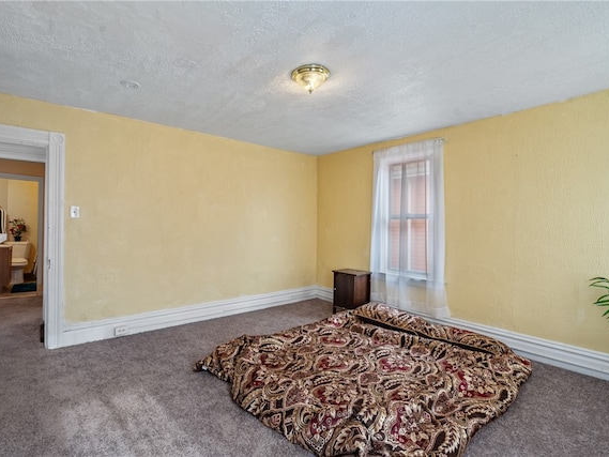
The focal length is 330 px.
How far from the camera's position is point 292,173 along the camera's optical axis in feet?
17.1

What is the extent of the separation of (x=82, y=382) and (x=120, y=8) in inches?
100

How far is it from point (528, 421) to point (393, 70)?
250 cm

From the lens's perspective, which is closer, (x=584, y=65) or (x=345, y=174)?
(x=584, y=65)

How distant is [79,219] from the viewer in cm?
331

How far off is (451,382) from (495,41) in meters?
2.21

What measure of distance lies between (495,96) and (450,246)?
63.3 inches

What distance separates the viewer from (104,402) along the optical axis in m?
2.19

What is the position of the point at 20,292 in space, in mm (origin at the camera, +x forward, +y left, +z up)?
(5633, 4924, -1112)

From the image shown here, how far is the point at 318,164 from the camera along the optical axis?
5476mm

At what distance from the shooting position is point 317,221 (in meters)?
5.51

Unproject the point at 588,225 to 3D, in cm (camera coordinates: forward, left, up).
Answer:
(290, -242, 3)

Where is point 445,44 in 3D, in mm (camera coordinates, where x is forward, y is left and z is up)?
(2120, -891, 1165)

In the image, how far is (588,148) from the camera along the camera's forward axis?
9.53 ft

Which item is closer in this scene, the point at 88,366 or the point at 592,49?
the point at 592,49

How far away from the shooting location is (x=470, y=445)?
1837 mm

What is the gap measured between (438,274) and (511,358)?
123 centimetres

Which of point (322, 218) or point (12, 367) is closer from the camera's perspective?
point (12, 367)

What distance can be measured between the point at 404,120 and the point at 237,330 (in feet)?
9.75

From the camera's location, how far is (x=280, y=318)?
428 centimetres

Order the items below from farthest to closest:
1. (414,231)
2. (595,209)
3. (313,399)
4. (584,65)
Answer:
(414,231) > (595,209) > (584,65) > (313,399)

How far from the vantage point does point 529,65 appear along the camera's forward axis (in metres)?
2.40

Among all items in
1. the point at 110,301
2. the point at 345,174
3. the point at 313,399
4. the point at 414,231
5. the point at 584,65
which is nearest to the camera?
the point at 313,399
